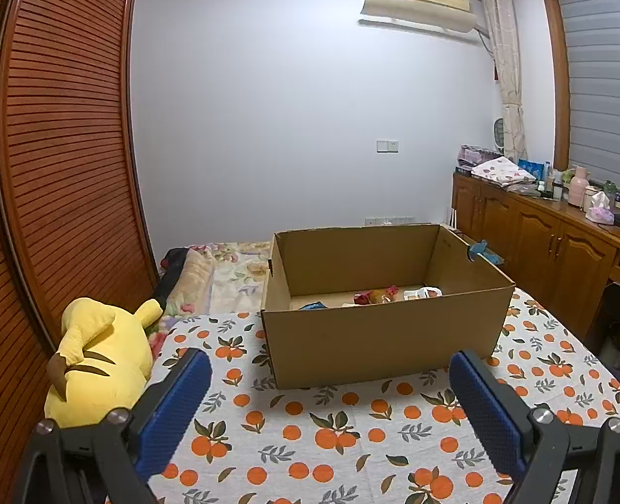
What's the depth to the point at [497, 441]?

0.06 m.

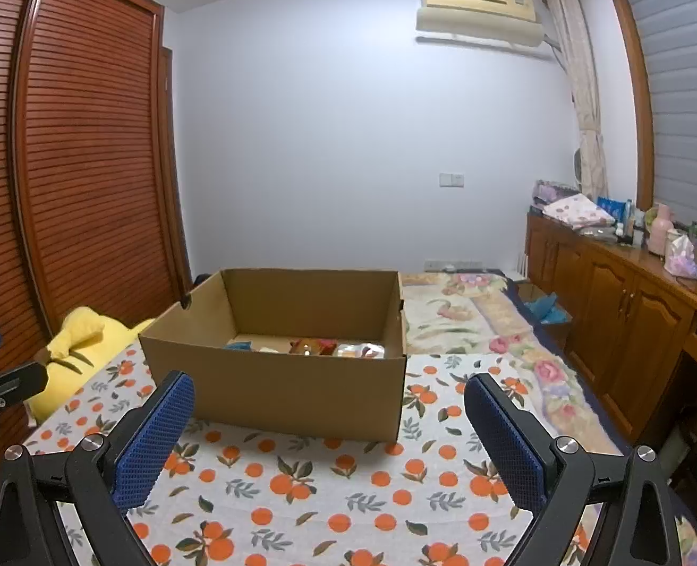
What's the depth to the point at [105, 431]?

0.31 m.

